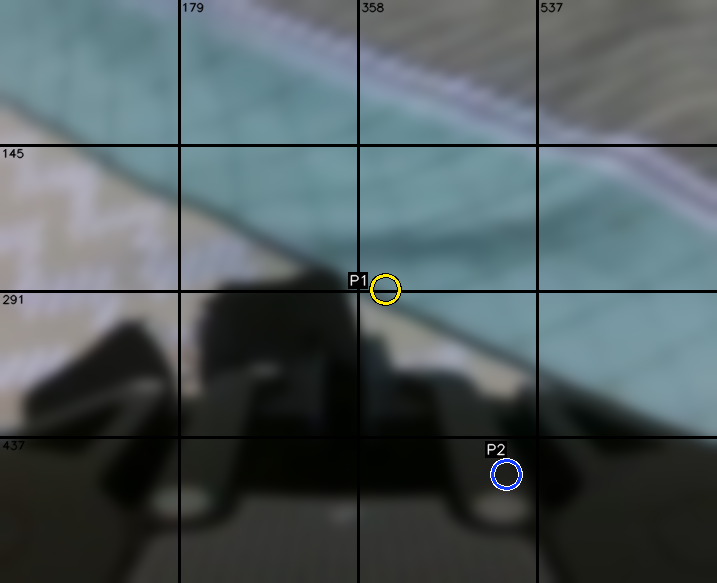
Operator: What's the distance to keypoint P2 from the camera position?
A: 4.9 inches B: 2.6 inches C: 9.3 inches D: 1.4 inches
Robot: B
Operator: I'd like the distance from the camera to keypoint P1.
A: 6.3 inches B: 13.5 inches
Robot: A
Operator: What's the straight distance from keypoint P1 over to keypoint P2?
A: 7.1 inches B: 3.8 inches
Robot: B
